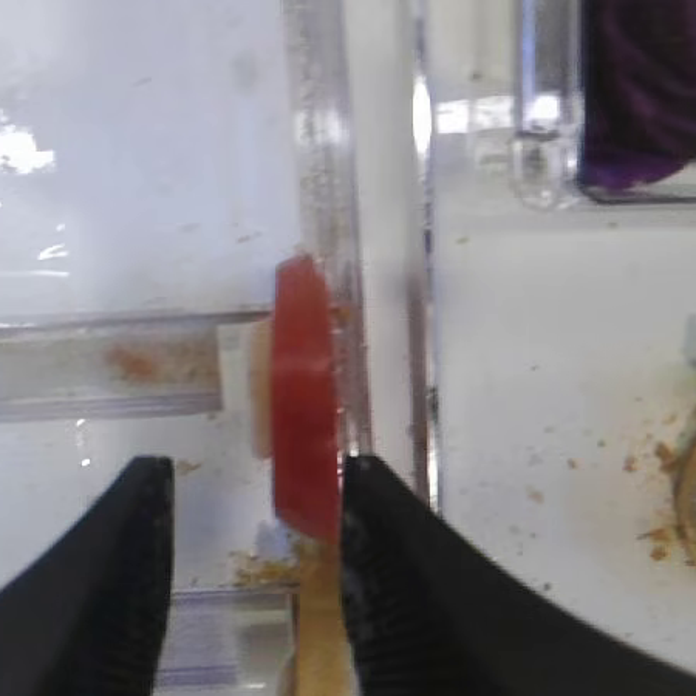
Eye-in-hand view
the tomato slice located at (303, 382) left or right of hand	Right.
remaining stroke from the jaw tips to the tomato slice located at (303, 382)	7 cm.
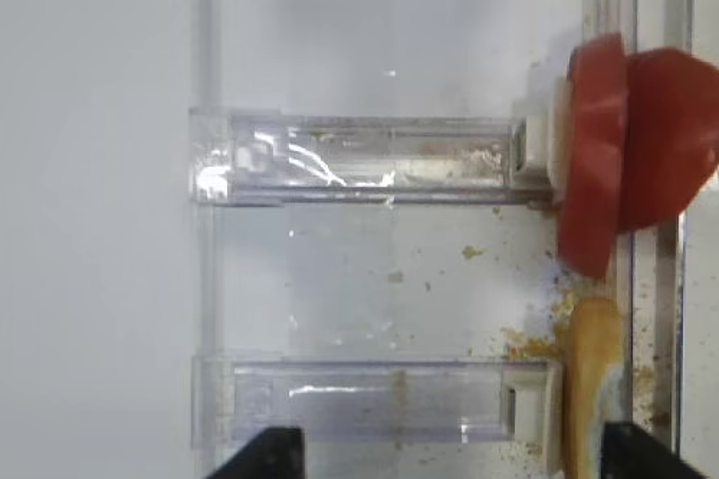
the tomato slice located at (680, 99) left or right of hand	Right.
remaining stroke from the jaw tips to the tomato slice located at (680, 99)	14 cm.
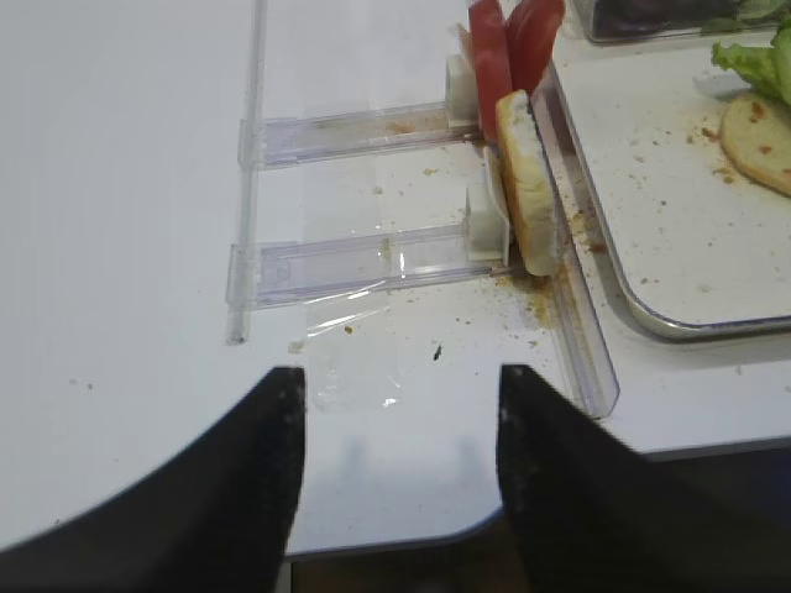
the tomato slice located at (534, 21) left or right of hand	Right.
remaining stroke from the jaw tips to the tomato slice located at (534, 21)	24 cm.
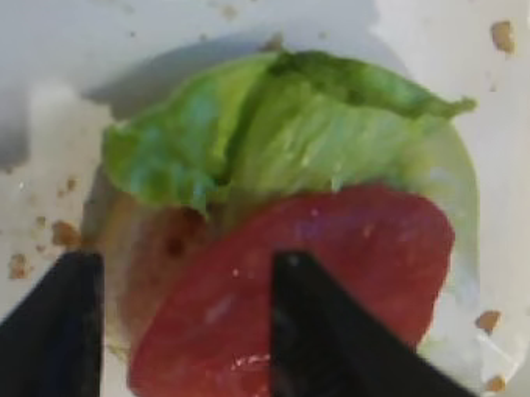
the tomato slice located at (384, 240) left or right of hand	Right.
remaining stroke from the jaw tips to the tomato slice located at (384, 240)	4 cm.
